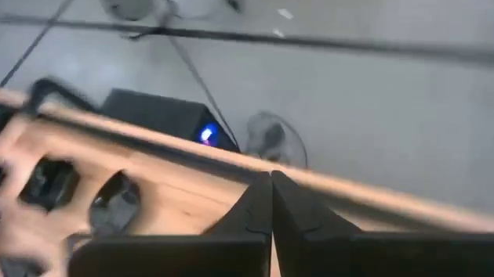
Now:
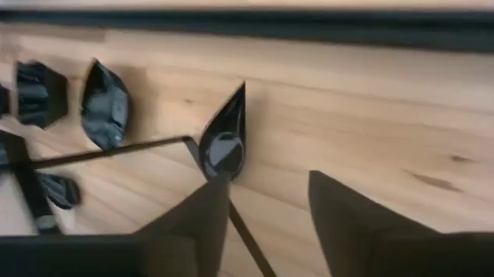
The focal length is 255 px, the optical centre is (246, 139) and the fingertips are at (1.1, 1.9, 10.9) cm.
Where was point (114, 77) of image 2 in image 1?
[132, 186]
